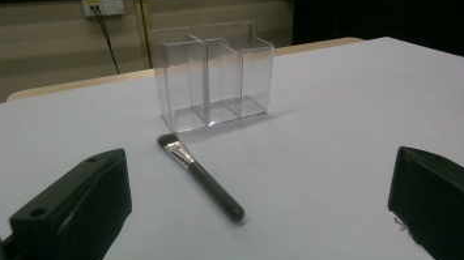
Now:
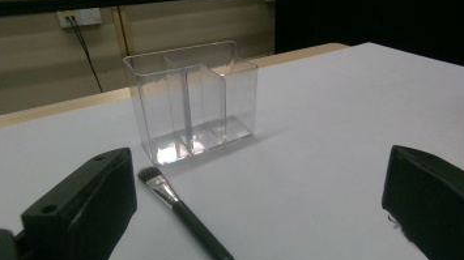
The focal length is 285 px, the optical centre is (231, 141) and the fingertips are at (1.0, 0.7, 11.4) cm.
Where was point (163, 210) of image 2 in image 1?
[179, 170]
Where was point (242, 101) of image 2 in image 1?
[258, 81]
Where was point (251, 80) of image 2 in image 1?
[268, 60]
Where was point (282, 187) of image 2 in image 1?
[293, 158]
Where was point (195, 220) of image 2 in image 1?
[209, 178]
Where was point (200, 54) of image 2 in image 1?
[221, 33]
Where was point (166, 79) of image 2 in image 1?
[188, 54]
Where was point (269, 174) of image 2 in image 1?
[281, 146]
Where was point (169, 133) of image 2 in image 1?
[188, 104]
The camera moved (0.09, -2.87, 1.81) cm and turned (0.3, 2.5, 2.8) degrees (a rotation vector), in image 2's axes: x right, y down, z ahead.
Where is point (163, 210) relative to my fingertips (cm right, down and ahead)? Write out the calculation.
Match in image 1: (179, 170)
Lens distortion: small
Corrected for the turn = (179, 170) rotated by (-0.3, -2.5, -2.8) degrees = (168, 175)
Parallax in y = 175 - 210 = -35 px
Pixels from centre = 175 - 141 = 34 px
Depth = (focal length · move down - pixels from centre · move ahead) / parallax = (285 · (-2.87) - 34 · 1.81) / (-35) = (-817.95 - 61.54) / (-35) = -879.49 / (-35) = 25.1 cm
Right of the camera ≈ -6.1 cm
Down from the camera ≈ 6.2 cm
From the fingertips = (right, down, depth) - fingertips = (-6.1, 6.2, 25.1) - (1.0, 0.7, 11.4) = (-7.1, 5.5, 13.7) cm
Would the fingertips close on that exact spot? no
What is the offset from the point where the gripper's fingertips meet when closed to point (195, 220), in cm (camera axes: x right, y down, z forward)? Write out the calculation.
Match in image 1: (209, 178)
Lens distortion: small
Corrected for the turn = (209, 178) rotated by (-0.3, -2.5, -2.8) degrees = (198, 181)
Parallax in y = 181 - 220 = -39 px
Pixels from centre = 181 - 141 = 40 px
Depth = (focal length · move down - pixels from centre · move ahead) / parallax = (285 · (-2.87) - 40 · 1.81) / (-39) = (-817.95 - 72.4) / (-39) = -890.35 / (-39) = 22.8 cm
Right of the camera = (x - centre x) · depth / focal length = (195 - 231) · 22.8 / 285 = -2.9 cm
Down from the camera = (y - centre y) · depth / focal length = (220 - 141) · 22.8 / 285 = 6.3 cm
From the fingertips = (right, down, depth) - fingertips = (-2.9, 6.3, 22.8) - (1.0, 0.7, 11.4) = (-3.9, 5.6, 11.4) cm
Would the fingertips close on that exact spot? no
